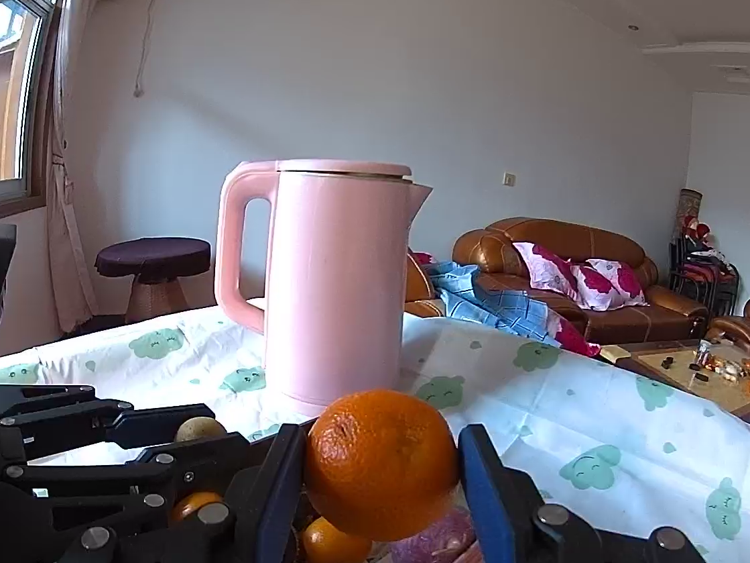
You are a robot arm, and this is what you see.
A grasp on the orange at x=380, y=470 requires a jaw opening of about 4cm.
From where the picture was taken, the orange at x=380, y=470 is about 10cm away.
